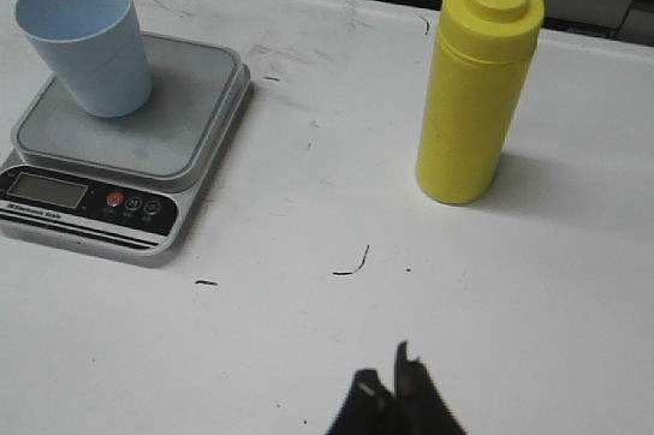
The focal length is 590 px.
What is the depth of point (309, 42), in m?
0.56
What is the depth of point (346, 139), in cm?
50.4
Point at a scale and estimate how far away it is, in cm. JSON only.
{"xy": [102, 186], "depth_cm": 43.9}
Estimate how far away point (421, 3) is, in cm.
60.2
